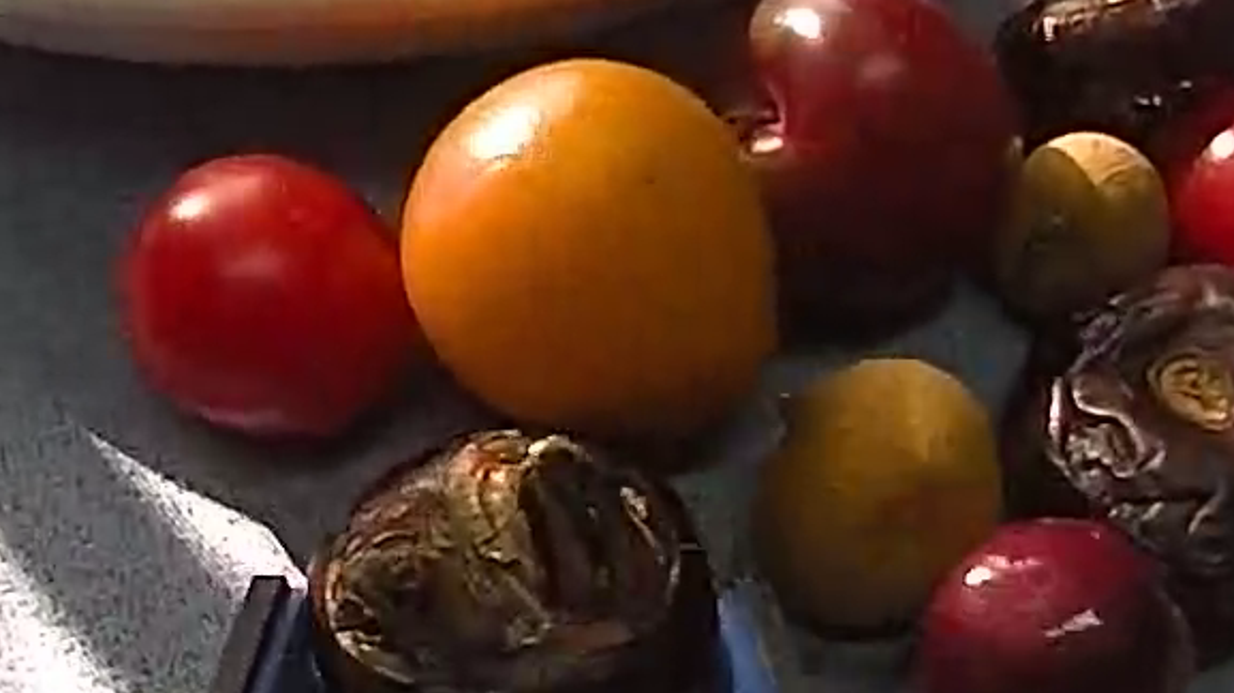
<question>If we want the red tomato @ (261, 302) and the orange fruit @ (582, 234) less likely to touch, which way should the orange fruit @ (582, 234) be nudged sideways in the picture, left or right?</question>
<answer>Right</answer>
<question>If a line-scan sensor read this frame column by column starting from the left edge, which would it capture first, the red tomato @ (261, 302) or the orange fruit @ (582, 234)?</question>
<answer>The red tomato</answer>
